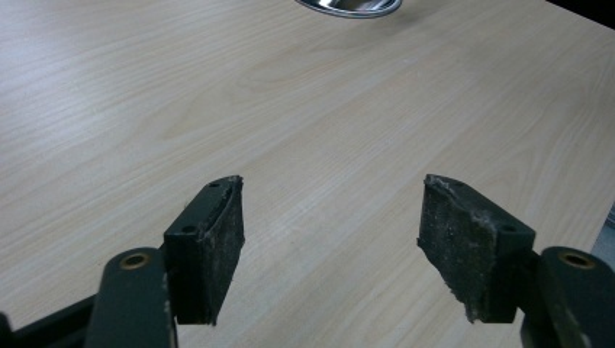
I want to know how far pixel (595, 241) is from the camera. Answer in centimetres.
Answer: around 20.9 centimetres
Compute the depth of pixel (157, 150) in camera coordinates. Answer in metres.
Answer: around 0.204 metres
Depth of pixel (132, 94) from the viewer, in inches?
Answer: around 9.1 inches
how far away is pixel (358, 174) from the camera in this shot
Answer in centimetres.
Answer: around 21.4 centimetres
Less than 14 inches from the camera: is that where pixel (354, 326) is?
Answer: yep
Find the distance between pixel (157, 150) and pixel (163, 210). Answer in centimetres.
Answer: around 4.7 centimetres
